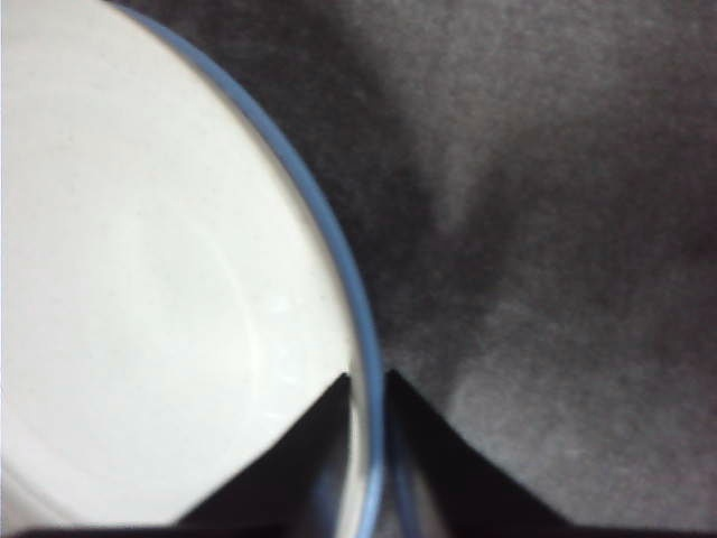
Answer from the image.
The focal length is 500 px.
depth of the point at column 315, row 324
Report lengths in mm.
It's 141 mm away.
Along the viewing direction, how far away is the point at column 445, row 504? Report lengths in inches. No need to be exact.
The depth is 3 in.
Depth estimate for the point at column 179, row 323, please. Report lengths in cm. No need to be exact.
Somewhere near 16 cm.
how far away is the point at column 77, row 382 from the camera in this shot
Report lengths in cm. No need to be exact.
About 18 cm.
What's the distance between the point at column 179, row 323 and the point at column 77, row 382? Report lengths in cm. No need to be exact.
Straight line: 5 cm.
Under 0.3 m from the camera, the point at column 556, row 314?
Yep
